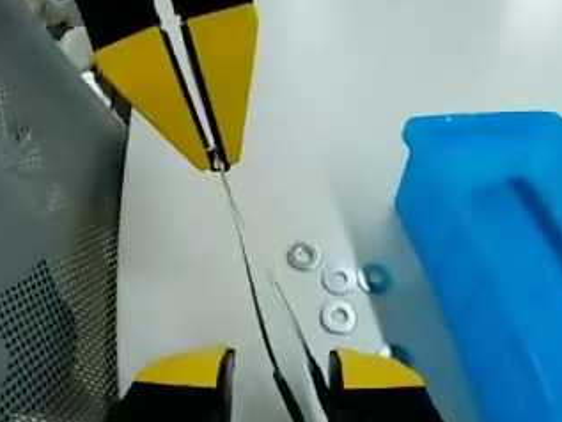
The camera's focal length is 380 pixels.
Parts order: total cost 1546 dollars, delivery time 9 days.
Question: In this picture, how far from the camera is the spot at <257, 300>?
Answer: Approx. 0.165 m.

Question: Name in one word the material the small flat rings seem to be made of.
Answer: Metal

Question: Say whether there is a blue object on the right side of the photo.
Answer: Yes, there is.

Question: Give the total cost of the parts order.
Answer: The total cost of the parts order is 1546 dollars.

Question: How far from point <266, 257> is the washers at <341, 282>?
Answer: Approx. 0.037 m.

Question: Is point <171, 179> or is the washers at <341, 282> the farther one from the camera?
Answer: Point <171, 179>.

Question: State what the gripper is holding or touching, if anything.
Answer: The gripper doesn't seem to be holding any object.

